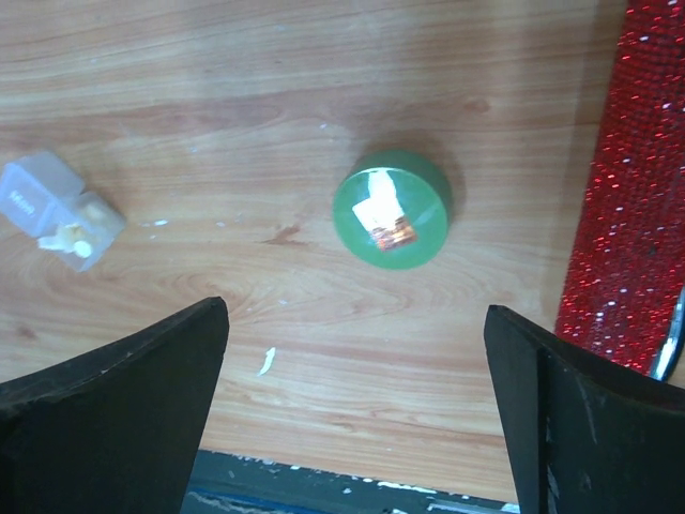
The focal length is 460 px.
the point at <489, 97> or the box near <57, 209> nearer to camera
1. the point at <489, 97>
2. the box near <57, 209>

1

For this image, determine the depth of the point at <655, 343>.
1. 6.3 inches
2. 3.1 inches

1

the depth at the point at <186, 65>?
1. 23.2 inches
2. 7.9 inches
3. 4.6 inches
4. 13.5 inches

2

